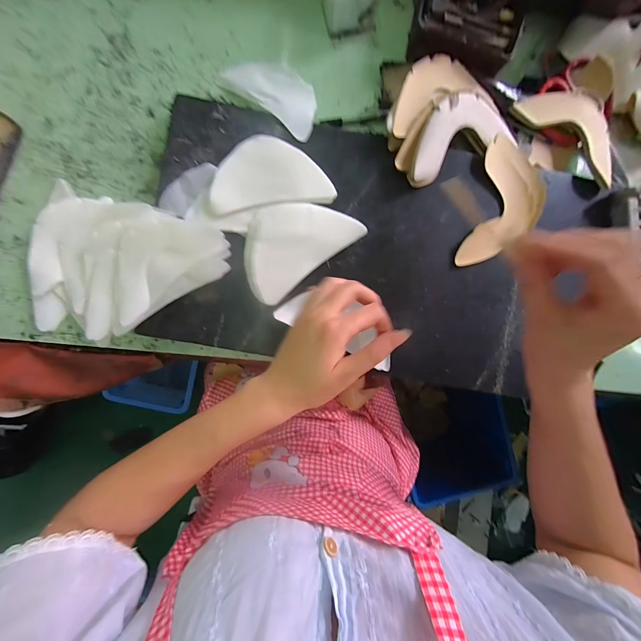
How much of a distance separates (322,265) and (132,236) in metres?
0.23

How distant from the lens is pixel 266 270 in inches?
13.53

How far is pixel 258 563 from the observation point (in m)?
0.18

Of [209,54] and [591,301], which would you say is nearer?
[591,301]

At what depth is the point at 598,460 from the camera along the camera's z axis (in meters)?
0.26

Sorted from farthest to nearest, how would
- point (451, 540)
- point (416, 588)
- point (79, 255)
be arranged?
1. point (79, 255)
2. point (451, 540)
3. point (416, 588)

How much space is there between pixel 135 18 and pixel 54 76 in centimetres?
12.9

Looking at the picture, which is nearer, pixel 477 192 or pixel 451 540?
pixel 451 540

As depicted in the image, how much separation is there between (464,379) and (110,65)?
0.62m

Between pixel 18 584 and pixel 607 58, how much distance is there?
0.78m

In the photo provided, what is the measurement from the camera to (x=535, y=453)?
294mm

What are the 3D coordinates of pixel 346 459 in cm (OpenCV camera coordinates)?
(3.2, 17.5, 35.5)

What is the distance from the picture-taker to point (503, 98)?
370 mm

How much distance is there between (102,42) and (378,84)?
363 millimetres

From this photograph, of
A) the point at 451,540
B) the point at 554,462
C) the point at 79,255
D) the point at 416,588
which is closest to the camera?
the point at 416,588

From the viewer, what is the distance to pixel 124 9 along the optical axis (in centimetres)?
36.8

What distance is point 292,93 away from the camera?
0.37 metres

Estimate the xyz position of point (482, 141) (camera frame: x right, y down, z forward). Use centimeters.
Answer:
(20.3, -22.4, 35.4)

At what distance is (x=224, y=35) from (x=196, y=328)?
388 millimetres

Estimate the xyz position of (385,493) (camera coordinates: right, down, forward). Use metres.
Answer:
(0.075, 0.200, 0.326)

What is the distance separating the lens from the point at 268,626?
6.08 inches

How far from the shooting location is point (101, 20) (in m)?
0.37

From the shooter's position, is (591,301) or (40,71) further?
(40,71)
